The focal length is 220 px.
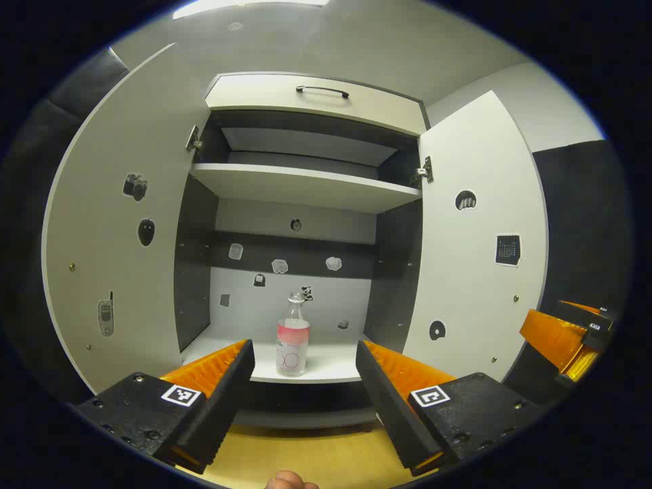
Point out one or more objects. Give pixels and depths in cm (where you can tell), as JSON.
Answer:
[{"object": "black handle", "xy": [321, 90], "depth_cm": 37.1}, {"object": "wooden tabletop", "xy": [309, 455]}, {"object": "clear bottle", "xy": [293, 336]}]

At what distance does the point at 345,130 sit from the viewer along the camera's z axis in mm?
442

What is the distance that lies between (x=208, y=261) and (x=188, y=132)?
1.323 ft

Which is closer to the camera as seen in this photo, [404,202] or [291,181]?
[291,181]

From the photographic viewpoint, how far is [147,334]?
7.76 inches

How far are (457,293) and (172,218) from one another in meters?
0.472

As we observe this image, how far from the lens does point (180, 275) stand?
0.356 m

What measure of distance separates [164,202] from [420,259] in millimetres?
470

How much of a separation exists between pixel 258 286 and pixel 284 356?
0.297 meters

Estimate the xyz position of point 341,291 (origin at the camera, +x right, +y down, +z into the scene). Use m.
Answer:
(0.047, 0.159, 0.631)

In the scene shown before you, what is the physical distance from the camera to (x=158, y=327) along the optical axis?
0.768ft

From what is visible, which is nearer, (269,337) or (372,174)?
(269,337)

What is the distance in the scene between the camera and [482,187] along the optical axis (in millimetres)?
252

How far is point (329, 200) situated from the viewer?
549 millimetres

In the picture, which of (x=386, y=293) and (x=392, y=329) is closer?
(x=392, y=329)

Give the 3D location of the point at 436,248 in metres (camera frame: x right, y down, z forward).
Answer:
(0.199, 0.008, 0.355)

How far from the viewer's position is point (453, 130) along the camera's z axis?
0.299 m

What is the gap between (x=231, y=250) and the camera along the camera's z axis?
0.585 metres
